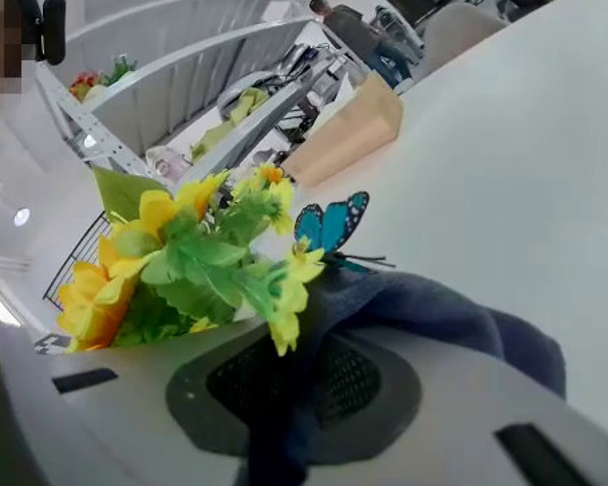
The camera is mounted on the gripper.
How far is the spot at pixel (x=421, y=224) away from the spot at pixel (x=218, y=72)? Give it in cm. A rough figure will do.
around 141 centimetres
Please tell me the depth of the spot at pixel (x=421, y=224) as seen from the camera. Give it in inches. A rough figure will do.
around 6 inches
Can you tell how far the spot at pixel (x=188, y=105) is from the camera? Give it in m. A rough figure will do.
around 0.93 metres
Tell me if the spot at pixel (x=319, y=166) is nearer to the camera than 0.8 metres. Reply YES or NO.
YES
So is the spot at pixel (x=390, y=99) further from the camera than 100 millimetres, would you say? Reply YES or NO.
YES
